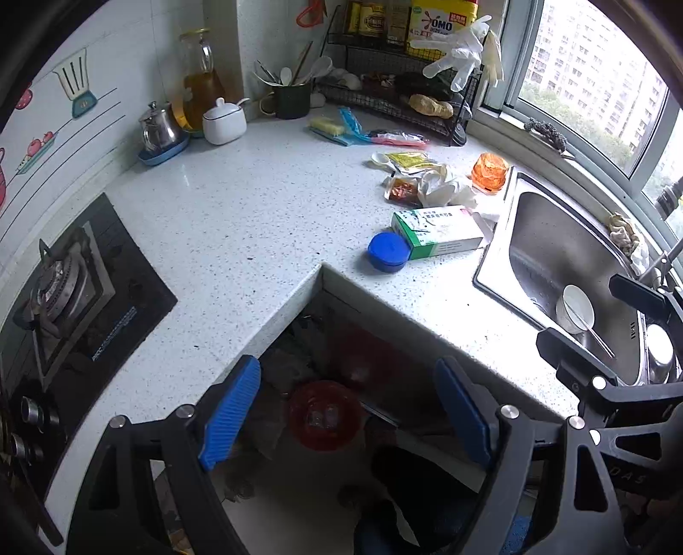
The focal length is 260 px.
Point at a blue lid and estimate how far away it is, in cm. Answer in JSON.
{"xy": [387, 252], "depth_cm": 27.1}
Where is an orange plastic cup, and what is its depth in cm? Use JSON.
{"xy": [490, 171], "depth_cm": 35.2}
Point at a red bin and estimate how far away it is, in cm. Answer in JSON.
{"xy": [325, 414], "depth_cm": 81.7}
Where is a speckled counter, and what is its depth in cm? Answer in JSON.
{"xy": [265, 205], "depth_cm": 33.1}
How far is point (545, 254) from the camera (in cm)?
51.1
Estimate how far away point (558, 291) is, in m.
0.51
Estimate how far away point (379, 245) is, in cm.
27.5
